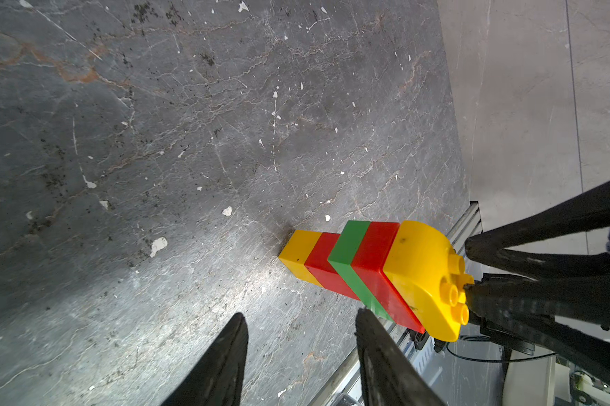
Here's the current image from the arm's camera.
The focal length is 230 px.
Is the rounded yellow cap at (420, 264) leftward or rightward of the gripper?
right
